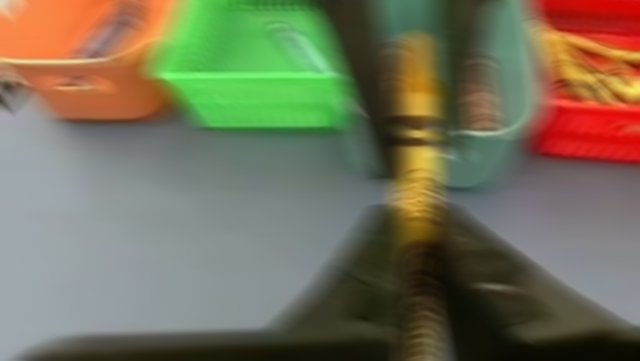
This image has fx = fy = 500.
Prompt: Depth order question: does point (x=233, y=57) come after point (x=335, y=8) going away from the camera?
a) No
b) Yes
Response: b

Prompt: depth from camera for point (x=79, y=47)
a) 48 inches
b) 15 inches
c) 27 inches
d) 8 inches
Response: b

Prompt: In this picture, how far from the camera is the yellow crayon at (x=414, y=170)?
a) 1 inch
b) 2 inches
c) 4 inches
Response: c

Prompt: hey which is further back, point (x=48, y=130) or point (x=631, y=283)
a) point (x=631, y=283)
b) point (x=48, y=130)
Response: b

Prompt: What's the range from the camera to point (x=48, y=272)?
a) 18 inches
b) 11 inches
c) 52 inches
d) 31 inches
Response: b

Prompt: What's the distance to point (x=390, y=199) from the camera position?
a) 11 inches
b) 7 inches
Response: a

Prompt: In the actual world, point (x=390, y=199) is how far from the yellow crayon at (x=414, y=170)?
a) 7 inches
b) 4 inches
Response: a

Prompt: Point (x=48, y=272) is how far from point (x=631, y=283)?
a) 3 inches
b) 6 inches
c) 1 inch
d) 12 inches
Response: d

